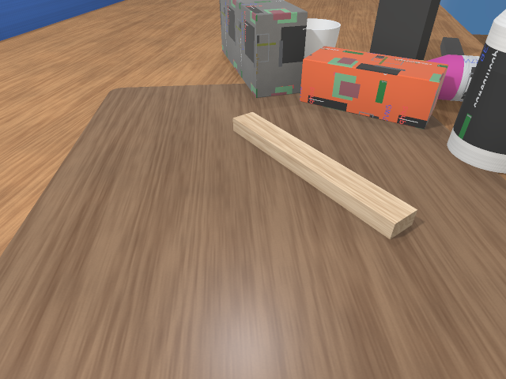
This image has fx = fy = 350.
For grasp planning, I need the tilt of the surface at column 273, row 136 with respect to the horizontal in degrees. 0
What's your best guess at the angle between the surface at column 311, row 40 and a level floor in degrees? 83
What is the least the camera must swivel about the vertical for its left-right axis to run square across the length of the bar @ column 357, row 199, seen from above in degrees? 35
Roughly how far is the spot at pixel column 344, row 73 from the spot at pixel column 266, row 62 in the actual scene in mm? 78
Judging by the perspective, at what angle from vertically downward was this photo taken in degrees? 53
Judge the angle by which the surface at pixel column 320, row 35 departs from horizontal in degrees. 84
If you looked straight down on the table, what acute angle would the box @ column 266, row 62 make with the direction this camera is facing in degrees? 15
